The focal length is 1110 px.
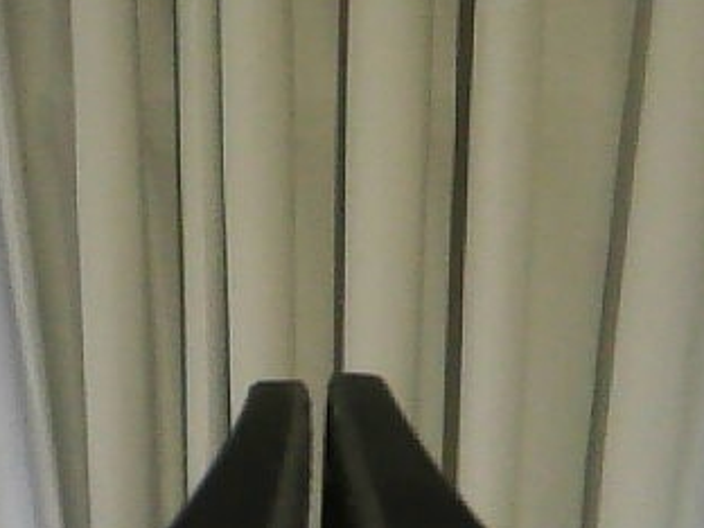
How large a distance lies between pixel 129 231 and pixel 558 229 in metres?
0.392

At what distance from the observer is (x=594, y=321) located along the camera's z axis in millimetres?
1079

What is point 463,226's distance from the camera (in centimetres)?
103.0

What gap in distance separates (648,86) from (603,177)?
4.07 inches

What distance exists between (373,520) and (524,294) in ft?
3.119

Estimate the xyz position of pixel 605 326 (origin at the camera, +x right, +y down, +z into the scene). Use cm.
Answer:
(23.8, 5.8, 106.6)

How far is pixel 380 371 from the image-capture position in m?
1.051

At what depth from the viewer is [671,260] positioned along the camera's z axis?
1017 mm

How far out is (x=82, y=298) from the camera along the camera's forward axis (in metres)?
1.009

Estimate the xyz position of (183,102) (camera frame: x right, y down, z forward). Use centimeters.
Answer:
(-14.6, -14.0, 95.8)

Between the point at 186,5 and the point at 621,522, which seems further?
the point at 621,522

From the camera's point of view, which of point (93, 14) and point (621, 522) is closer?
point (93, 14)

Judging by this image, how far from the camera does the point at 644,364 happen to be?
3.426 ft

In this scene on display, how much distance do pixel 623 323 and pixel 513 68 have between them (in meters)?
0.259

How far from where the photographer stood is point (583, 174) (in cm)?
102.6

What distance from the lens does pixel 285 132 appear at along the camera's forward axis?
96.8 centimetres

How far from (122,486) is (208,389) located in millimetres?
135

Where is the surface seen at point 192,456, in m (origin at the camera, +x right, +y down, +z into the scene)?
(-0.151, 0.183, 1.071)

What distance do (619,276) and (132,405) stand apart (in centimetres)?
46.8

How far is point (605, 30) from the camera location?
979 mm
